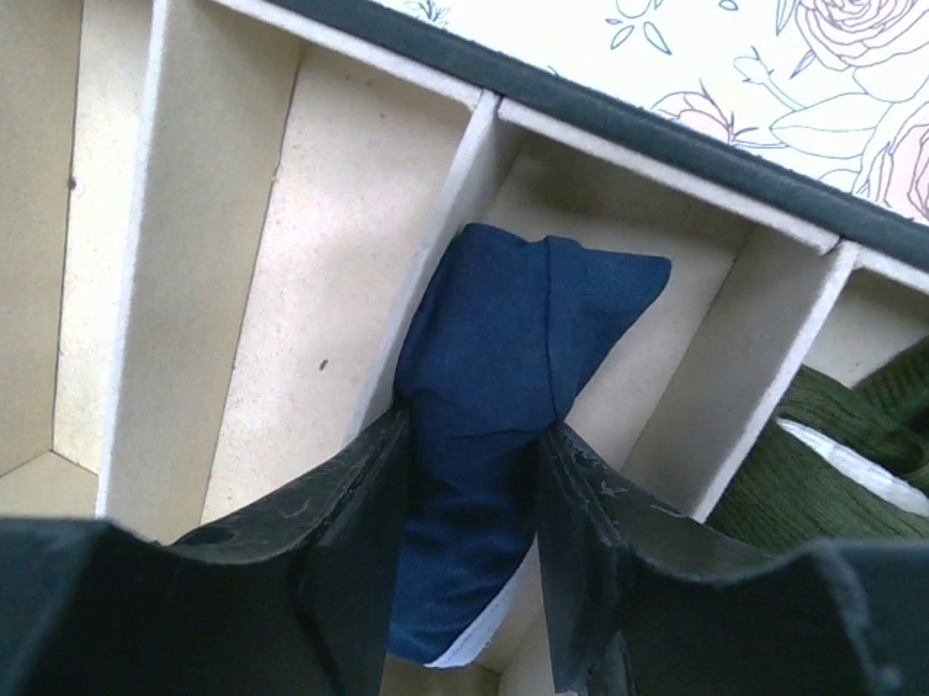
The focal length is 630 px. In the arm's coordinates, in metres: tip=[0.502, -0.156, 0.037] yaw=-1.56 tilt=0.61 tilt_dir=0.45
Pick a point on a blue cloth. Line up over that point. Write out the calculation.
Blue cloth: pixel (530, 306)
Going straight down, the gripper lands at: (471, 434)
Error right in the image ≈ 0.014 m
Error up in the image ≈ 0.035 m
Image right, in the arm's axes = (cos(yaw), sin(yaw)) = (cos(-1.56), sin(-1.56)) = (0.011, -1.000)
Image up, in the arm's axes = (-sin(yaw), cos(yaw)) = (1.000, 0.011)
Move = error right × image right + error up × image up = 0.014 × (0.011, -1.000) + 0.035 × (1.000, 0.011) = (0.035, -0.014) m
New position = tip + move = (0.502, -0.156) + (0.035, -0.014) = (0.537, -0.170) m
Length of the move = √(0.035² + (-0.014)²) = 0.038 m
Already lined up (within 0.02 m)? 0.038 ≥ 0.02, so no
